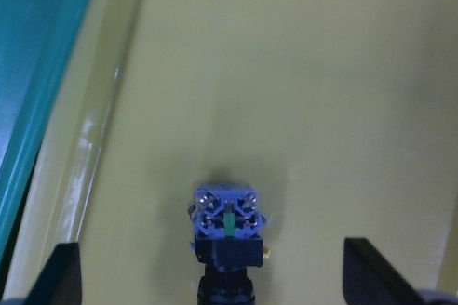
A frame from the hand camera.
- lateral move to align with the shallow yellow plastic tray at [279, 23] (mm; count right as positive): 47
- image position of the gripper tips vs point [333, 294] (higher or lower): higher
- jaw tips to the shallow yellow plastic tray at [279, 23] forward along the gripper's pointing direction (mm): 99
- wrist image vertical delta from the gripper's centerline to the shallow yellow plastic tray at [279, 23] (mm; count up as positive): 88
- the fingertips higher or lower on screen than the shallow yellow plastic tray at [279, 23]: lower
